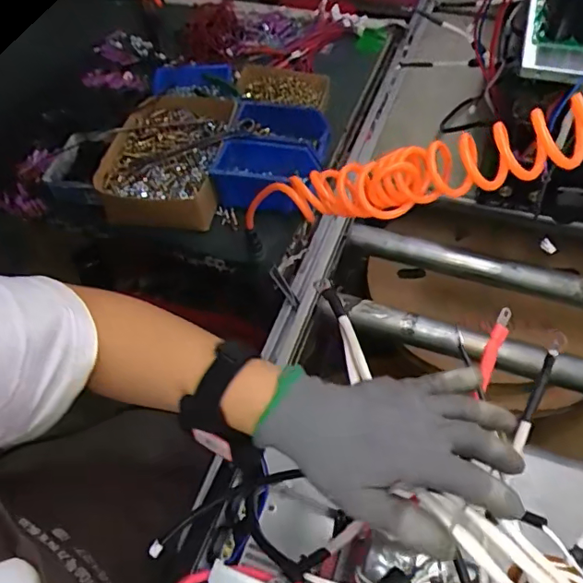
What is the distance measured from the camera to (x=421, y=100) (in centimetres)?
98.9

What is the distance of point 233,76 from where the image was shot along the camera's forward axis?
95.8 cm

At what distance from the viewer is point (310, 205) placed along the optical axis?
22.08 inches

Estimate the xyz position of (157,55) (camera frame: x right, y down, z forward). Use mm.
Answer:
(-262, -460, 1019)

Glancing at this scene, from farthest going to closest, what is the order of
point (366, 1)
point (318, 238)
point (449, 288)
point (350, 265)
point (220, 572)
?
point (366, 1), point (350, 265), point (449, 288), point (318, 238), point (220, 572)

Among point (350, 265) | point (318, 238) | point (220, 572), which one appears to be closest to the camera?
point (220, 572)

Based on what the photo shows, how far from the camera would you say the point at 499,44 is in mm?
827

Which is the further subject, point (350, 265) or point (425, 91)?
point (350, 265)

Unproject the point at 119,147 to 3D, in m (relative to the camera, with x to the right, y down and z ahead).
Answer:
(-0.278, -0.234, 0.844)

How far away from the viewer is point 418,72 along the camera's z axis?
1001 mm

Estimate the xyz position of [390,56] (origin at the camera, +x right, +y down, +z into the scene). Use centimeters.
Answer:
(21.1, -50.1, 111.2)

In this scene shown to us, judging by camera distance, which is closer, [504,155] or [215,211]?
[504,155]

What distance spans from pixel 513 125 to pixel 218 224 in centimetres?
52.4

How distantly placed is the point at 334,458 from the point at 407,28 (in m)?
1.069

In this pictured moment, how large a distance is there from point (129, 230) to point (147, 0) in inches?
23.14

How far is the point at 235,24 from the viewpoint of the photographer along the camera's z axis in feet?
3.370

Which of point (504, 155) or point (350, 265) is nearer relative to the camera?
point (504, 155)

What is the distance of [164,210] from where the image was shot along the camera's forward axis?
79.2 centimetres

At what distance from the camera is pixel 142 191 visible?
82.3 cm

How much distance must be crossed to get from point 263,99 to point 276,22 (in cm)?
23.1

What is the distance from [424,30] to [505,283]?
63.5 centimetres

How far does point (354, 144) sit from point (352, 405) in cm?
72.6

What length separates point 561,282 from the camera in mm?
784
